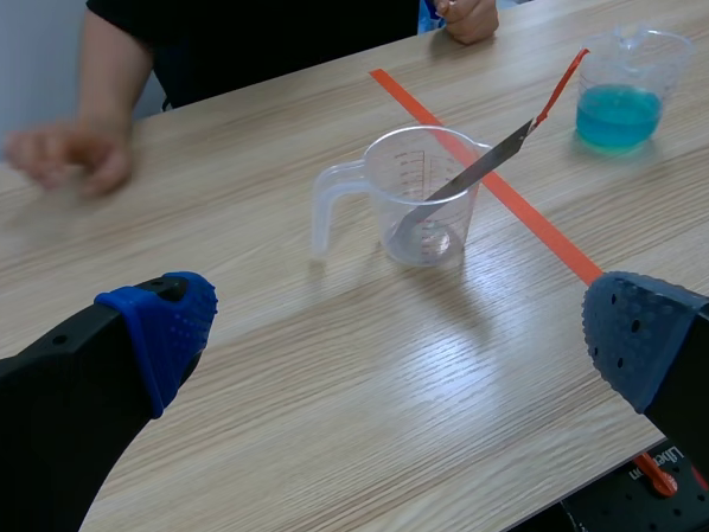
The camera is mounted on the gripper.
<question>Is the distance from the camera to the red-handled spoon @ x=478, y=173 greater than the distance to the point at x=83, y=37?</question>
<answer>no</answer>
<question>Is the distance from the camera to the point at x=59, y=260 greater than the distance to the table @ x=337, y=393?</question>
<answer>yes</answer>
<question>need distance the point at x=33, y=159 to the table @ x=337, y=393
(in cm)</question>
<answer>36.9 centimetres</answer>
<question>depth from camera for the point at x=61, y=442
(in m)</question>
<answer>0.071 metres</answer>
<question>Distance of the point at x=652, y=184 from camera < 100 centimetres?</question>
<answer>yes</answer>
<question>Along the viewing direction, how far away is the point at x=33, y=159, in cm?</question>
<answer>44.5 centimetres</answer>
